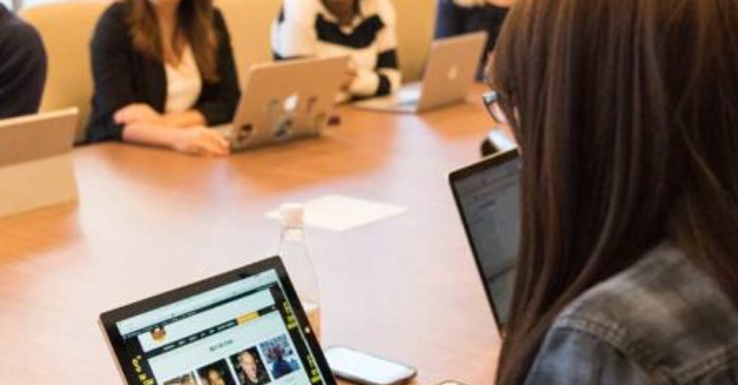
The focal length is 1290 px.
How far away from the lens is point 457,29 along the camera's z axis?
4.92 metres

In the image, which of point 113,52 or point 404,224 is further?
point 113,52

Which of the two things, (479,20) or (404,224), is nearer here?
(404,224)

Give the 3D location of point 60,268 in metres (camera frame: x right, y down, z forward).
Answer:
(-0.55, 0.13, 2.29)

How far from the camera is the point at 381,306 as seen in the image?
2.07m

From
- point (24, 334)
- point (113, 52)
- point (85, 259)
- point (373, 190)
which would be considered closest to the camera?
point (24, 334)

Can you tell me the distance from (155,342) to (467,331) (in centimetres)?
62

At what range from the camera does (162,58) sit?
366cm

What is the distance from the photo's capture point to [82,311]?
205cm

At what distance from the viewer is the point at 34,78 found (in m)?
3.08

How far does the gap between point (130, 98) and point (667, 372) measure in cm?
274

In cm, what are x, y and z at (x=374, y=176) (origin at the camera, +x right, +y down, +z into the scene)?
(1, -4, 301)

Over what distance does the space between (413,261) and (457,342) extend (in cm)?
43

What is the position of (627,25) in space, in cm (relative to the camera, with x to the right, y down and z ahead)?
(21, -13, 104)

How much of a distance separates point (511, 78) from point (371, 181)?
1834 millimetres

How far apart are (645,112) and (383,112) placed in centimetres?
290

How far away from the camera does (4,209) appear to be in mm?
2627

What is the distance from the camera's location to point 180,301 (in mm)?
1523

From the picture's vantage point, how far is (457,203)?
5.97 ft

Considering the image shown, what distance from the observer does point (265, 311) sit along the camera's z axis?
1.61 m

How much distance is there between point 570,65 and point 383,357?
86 centimetres

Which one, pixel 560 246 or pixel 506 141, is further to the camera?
pixel 506 141

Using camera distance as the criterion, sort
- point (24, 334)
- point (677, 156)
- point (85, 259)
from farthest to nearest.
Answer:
point (85, 259), point (24, 334), point (677, 156)
